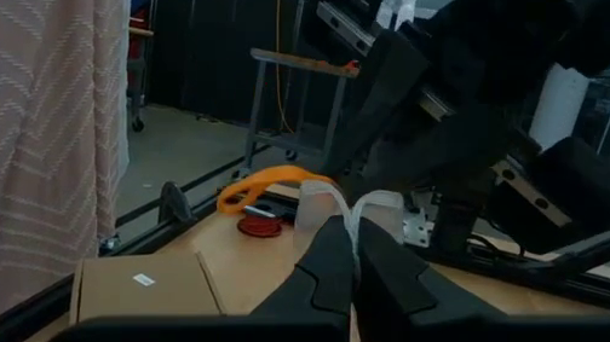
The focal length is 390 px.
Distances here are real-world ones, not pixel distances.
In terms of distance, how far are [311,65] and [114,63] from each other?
158.8 cm

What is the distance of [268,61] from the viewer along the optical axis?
103.86 inches

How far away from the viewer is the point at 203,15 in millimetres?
4453

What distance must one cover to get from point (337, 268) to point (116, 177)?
1.420 metres

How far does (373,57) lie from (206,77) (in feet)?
15.129

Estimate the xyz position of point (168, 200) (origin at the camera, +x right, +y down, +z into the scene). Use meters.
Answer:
(-0.187, 0.040, 0.543)

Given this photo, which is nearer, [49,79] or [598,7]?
[598,7]

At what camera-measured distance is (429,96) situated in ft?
0.631

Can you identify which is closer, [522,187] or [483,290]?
[522,187]

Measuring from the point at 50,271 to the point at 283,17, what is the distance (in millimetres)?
3760

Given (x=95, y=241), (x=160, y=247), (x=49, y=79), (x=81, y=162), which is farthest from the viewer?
(x=95, y=241)

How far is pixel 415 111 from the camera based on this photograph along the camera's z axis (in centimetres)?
19.9

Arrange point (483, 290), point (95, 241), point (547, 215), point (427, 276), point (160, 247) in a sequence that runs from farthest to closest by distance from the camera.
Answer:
point (95, 241), point (483, 290), point (160, 247), point (547, 215), point (427, 276)

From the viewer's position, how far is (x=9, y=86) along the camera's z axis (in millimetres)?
877

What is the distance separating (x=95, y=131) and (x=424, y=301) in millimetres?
1254

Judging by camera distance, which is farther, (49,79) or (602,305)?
(49,79)

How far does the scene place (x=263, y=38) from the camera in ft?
14.198

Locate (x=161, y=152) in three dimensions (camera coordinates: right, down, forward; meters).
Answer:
(-1.188, -0.151, 3.272)

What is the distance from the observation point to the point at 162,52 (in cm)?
460.5

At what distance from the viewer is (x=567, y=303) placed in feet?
1.708

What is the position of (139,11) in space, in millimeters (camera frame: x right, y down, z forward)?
(-1875, -1815, 4442)

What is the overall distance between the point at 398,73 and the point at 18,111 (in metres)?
1.011

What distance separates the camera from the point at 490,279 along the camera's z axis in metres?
0.549
